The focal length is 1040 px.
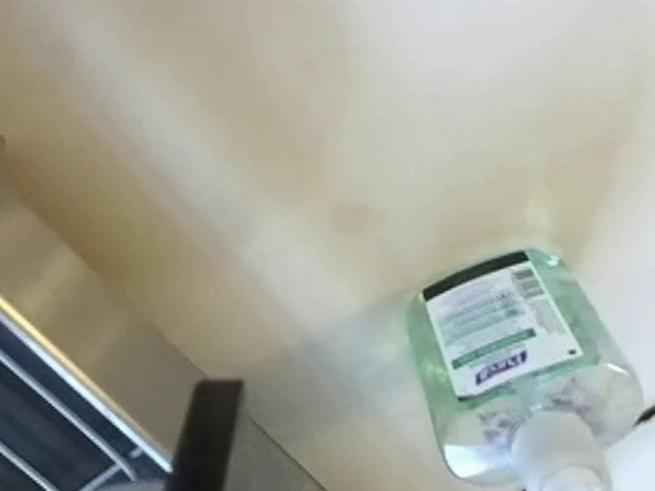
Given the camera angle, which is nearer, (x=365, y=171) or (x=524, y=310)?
(x=524, y=310)

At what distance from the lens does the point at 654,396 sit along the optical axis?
1.585 ft

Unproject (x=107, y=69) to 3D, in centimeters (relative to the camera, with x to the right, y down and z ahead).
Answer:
(-8.4, -6.8, 40.5)

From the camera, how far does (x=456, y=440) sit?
36.9 centimetres

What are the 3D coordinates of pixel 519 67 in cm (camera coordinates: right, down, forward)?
(7.6, -7.0, 41.5)

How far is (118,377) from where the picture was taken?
1.099 ft

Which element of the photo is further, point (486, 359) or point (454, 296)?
point (454, 296)

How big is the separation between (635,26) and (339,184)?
13.2 cm

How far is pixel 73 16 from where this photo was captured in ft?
1.299

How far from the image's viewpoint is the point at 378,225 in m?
0.439

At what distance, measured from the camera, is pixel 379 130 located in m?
0.423

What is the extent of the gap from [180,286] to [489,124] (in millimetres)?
146

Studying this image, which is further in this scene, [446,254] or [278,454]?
[446,254]

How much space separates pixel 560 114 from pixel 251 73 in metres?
0.125

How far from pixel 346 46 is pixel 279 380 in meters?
0.152

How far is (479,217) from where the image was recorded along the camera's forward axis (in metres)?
0.440

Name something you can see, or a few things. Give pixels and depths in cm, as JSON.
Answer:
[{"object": "hand soap bottle", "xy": [460, 380], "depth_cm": 37.9}]

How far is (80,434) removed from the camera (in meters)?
0.407
